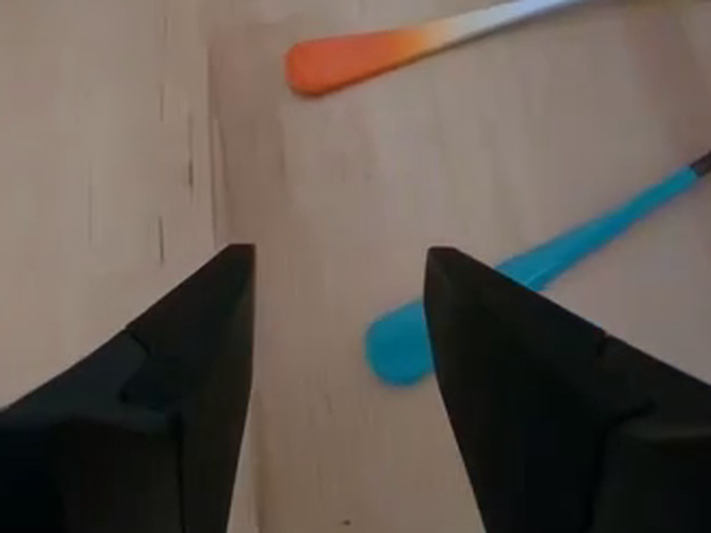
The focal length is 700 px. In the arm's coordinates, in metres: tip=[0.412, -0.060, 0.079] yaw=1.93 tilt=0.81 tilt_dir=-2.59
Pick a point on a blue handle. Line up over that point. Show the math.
Blue handle: at (397, 337)
Spot straight below the gripper: (389, 365)
Offset right in the picture ≈ 0.002 m
Offset up in the picture ≈ 0.007 m
Picture right, in the arm's axes = (cos(yaw), sin(yaw)) = (cos(1.93), sin(1.93)) = (-0.352, 0.936)
Picture up, in the arm's axes = (-sin(yaw), cos(yaw)) = (-0.936, -0.352)
Move = offset right × picture right + offset up × picture up = 0.002 × (-0.352, 0.936) + 0.007 × (-0.936, -0.352) = (-0.007, -0.001) m
New position = tip + move = (0.412, -0.060) + (-0.007, -0.001) = (0.405, -0.061) m
Distance to move = √((-0.007)² + (-0.001)²) = 0.007 m
Lined up to begin with (within 0.02 m)? 0.007 < 0.02, so yes
